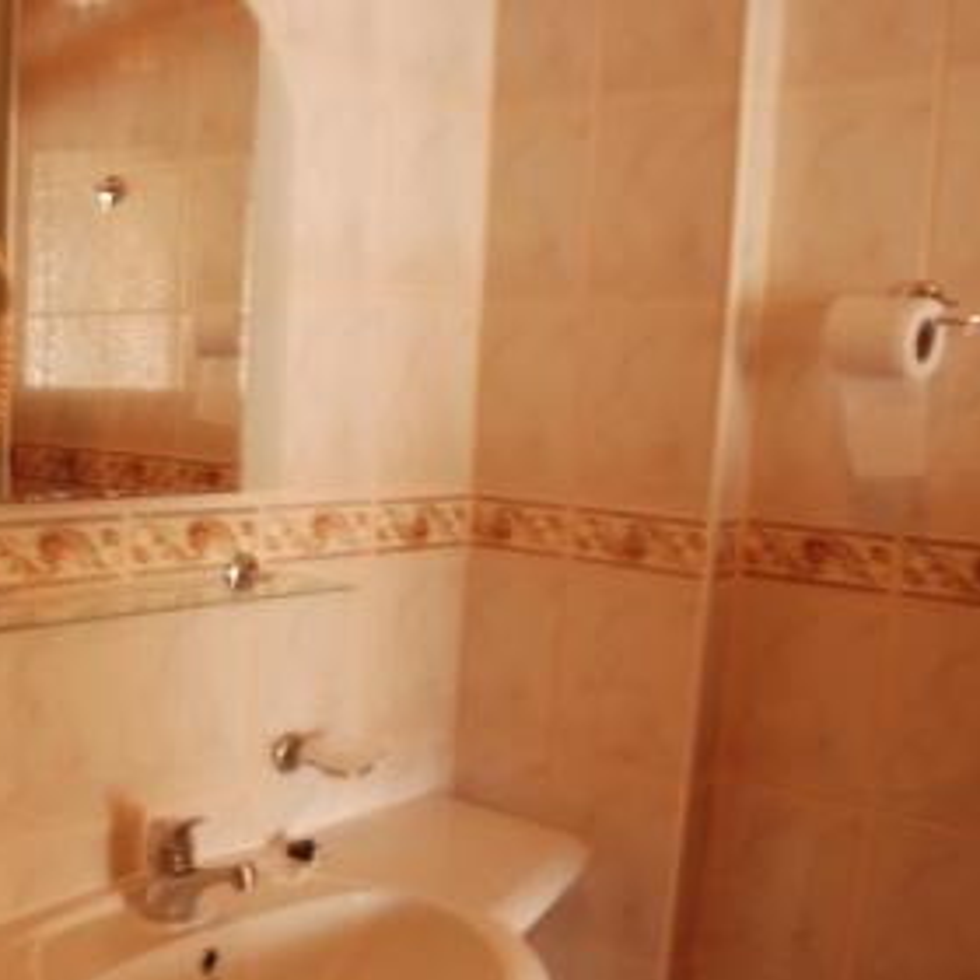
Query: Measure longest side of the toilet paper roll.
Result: around 0.12m
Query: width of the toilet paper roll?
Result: Something like 0.08m.
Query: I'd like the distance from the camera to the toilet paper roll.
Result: Roughly 1.90m.
